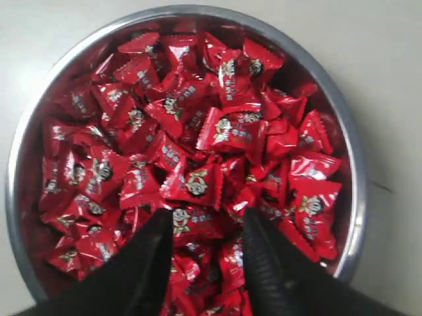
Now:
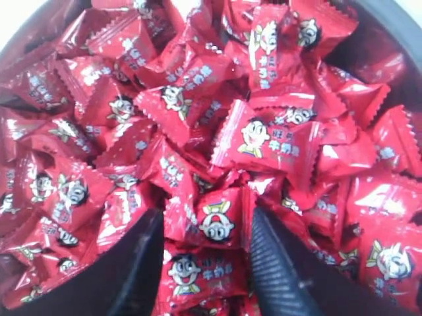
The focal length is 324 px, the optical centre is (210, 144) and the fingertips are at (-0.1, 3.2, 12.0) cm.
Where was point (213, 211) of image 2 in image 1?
[195, 175]
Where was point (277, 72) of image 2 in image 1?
[236, 88]
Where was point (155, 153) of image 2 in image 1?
[159, 143]
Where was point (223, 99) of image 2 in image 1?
[204, 109]
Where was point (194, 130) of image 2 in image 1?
[185, 131]
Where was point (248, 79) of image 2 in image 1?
[219, 96]
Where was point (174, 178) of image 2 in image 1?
[171, 160]
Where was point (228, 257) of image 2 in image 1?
[208, 209]
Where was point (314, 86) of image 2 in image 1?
[261, 98]
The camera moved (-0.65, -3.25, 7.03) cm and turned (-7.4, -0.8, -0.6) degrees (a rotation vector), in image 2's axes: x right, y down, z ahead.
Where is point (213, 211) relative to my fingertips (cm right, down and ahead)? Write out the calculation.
Same point in image 1: (195, 175)
Lens distortion: small
Corrected for the turn = (195, 175) rotated by (7.4, 0.8, 0.6) degrees = (199, 133)
Parallax in y = 133 - 211 = -78 px
Pixels from centre = 133 - 144 = -11 px
Depth = (focal length * move down - pixels from centre * move ahead) / parallax = (324 * (-3.25) - (-11) * 7.03) / (-78) = (-1053 - (-77.33)) / (-78) = -975.67 / (-78) = 12.5 cm
Right of the camera = (x - centre x) * depth / focal length = (213 - 210) * 12.5 / 324 = 0.1 cm
Down from the camera = (y - centre y) * depth / focal length = (211 - 144) * 12.5 / 324 = 2.6 cm
From the fingertips = (right, down, depth) - fingertips = (0.1, 2.6, 12.5) - (-0.1, 3.2, 12.0) = (0.2, -0.6, 0.5) cm
Would closing now pinch that exact spot? maybe
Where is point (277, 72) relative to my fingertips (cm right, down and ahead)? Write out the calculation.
Same point in image 1: (236, 88)
Lens distortion: small
Corrected for the turn = (236, 88) rotated by (7.4, 0.8, 0.6) degrees = (242, 44)
Parallax in x = 242 - 277 = -35 px
Pixels from centre = 242 - 210 = 32 px
Depth = (focal length * move right - pixels from centre * move ahead) / parallax = (324 * (-0.65) - 32 * 7.03) / (-35) = (-210.6 - 224.96) / (-35) = -435.56 / (-35) = 12.4 cm
Right of the camera = (x - centre x) * depth / focal length = (277 - 210) * 12.4 / 324 = 2.6 cm
Down from the camera = (y - centre y) * depth / focal length = (72 - 144) * 12.4 / 324 = -2.8 cm
From the fingertips = (right, down, depth) - fingertips = (2.6, -2.8, 12.4) - (-0.1, 3.2, 12.0) = (2.7, -6.0, 0.4) cm
Would closing now pinch that exact spot? no
